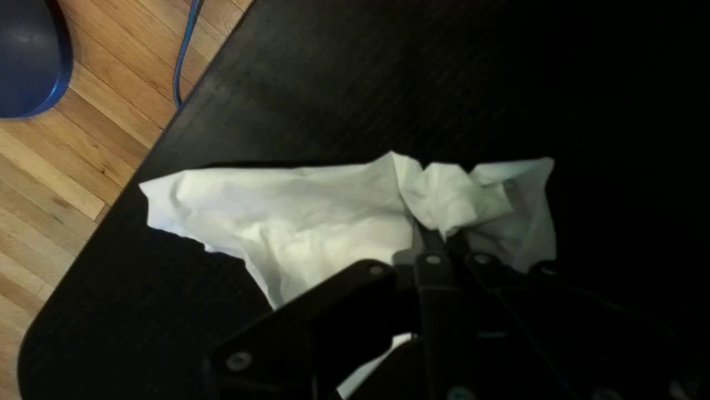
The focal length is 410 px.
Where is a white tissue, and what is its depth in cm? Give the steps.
Location: (302, 220)
Endpoints: (200, 241), (548, 210)
Size in the image = √((548 − 200)² + (241 − 210)²) = 349 px
Physical size ≈ 14.6 cm
Distance from the camera = focal length × physical size / size in the image = 410 × 14.6 / 349 = 17.2 cm
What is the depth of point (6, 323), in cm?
115.0
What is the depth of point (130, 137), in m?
0.942
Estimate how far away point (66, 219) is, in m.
1.024
